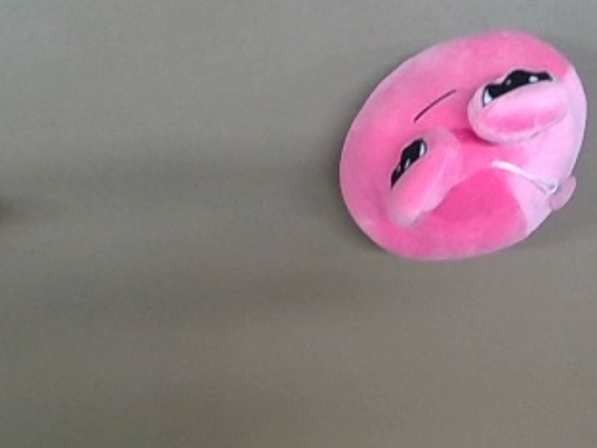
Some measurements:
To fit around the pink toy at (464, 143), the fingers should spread 17 cm.
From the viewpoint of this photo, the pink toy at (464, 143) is 46 cm away.
